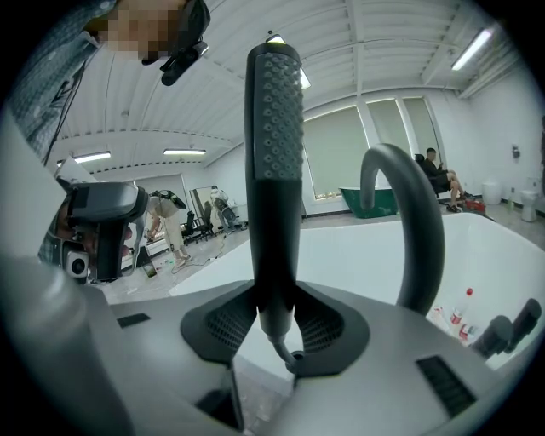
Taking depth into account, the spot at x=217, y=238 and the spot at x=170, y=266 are 162 cm apart.
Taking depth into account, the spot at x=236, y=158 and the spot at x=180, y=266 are 376 cm apart.
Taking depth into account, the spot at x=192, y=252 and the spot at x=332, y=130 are 485 cm apart.
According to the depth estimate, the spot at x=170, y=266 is 220 cm from the camera.
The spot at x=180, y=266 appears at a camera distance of 220 cm.
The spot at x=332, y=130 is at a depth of 285 cm.
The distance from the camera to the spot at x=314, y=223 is 300 cm.
